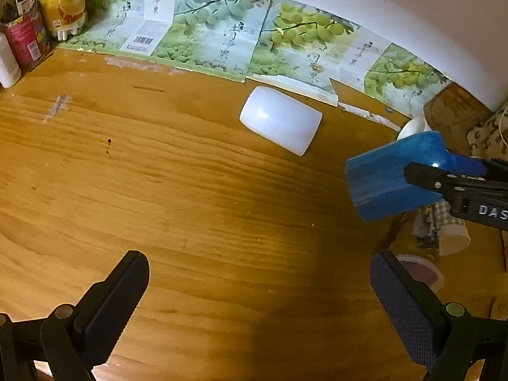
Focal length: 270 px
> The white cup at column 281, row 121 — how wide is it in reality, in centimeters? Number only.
5.8
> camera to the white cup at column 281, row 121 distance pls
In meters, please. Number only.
0.307
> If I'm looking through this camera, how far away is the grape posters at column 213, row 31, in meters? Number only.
0.417
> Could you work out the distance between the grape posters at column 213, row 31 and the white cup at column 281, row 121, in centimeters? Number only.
24.0
